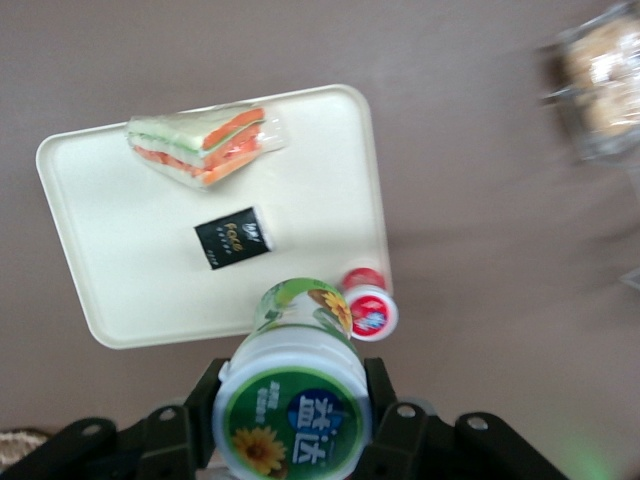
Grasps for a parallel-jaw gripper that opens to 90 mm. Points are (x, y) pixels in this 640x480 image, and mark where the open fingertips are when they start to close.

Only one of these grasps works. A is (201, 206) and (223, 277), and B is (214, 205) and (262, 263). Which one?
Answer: A

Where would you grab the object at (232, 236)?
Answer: [[215, 209], [233, 269]]

